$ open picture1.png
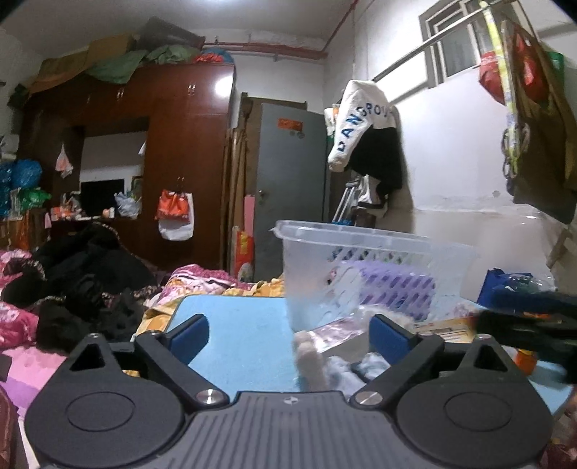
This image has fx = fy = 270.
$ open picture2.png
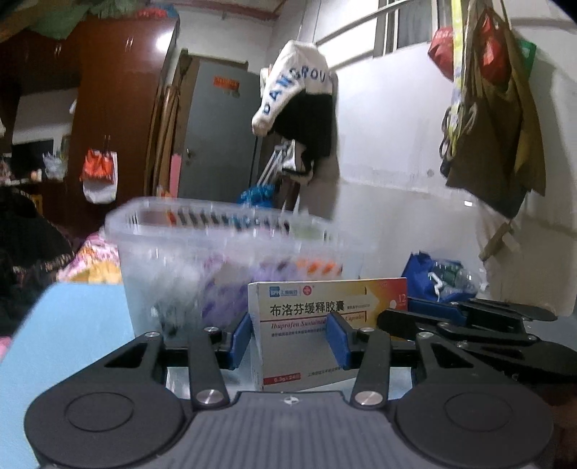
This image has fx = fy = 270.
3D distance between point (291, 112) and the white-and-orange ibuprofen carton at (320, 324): 130.8 centimetres
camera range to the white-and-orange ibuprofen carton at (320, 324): 16.1 centimetres
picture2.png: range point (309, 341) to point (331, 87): 161.7 centimetres
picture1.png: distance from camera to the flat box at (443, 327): 25.7 centimetres
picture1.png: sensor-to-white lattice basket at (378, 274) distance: 29.9 centimetres
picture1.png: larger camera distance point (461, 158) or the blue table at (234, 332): point (461, 158)
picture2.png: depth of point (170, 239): 20.0 centimetres
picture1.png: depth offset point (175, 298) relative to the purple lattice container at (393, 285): 67.3 centimetres
